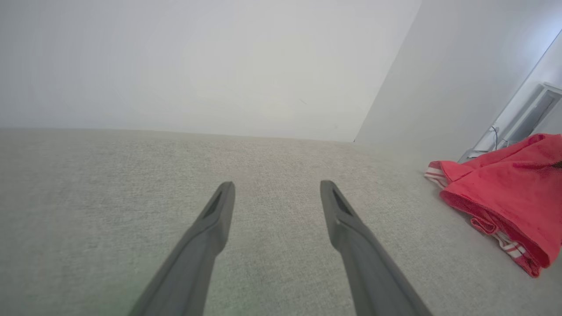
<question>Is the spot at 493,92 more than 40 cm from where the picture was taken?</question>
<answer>Yes</answer>
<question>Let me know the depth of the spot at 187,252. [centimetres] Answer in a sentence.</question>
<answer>The distance from the camera to the spot at 187,252 is 6.8 cm.</answer>
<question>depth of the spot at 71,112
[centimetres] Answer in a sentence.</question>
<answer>From the viewpoint of this photo, the spot at 71,112 is 38.4 cm away.</answer>
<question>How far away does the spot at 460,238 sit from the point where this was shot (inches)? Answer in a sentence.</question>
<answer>Along the camera's viewing axis, the spot at 460,238 is 10.0 in out.</answer>
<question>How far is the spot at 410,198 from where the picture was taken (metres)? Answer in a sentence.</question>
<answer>The spot at 410,198 is at a depth of 0.297 m.</answer>
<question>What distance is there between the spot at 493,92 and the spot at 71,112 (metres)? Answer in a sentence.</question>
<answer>The vector from the spot at 493,92 to the spot at 71,112 has a length of 1.453 m.</answer>
